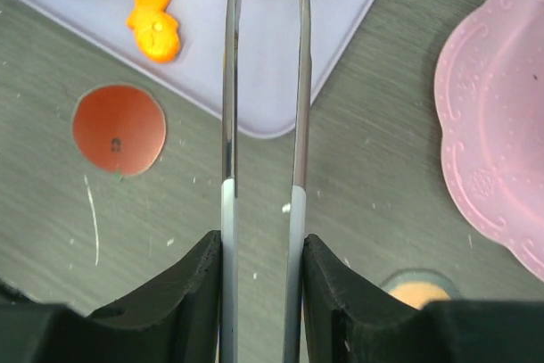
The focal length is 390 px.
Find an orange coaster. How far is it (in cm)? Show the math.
Pixel: (119, 121)
Edge pixels: (110, 172), (128, 86)
Size in the image = √((128 − 110)² + (172 − 86)²) = 88 px
Actual size ≈ 7.6 cm
Distance from the camera = focal length × actual size / size in the image = 390 × 7.6 / 88 = 33.7 cm
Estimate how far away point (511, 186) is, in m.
0.285
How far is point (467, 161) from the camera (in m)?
0.282
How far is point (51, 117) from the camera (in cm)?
34.4
